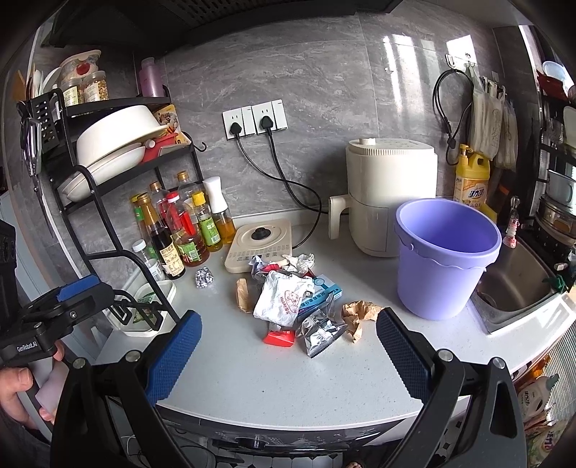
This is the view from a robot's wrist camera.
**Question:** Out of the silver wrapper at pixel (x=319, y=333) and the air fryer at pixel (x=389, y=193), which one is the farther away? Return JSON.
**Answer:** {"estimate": "air fryer"}

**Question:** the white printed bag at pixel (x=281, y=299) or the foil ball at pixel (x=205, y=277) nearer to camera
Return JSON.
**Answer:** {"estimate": "white printed bag"}

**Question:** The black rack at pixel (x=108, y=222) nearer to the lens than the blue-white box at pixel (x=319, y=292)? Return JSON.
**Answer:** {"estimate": true}

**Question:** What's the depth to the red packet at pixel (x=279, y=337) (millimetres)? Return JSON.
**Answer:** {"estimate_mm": 331}

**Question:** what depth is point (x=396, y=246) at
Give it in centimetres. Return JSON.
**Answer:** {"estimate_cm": 45.4}

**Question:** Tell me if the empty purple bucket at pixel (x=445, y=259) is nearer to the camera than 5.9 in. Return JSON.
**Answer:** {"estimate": false}

